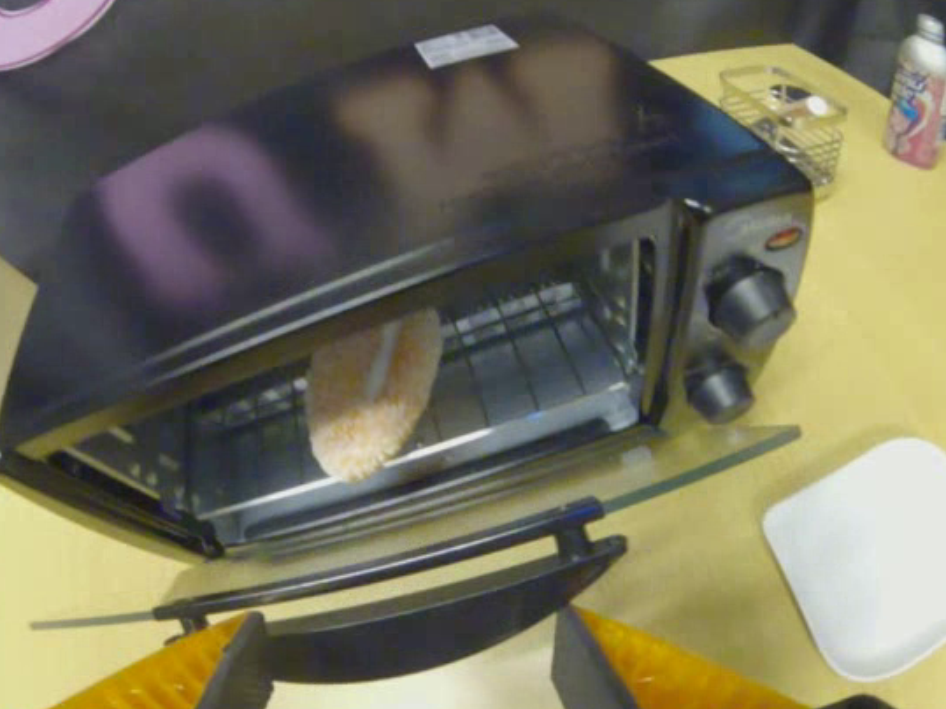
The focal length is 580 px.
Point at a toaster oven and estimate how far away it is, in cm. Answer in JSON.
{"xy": [495, 181], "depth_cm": 17.7}
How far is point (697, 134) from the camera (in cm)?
16.5
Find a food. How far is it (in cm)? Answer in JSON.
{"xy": [371, 378], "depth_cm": 25.0}
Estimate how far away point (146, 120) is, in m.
0.521
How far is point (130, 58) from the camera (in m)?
0.444
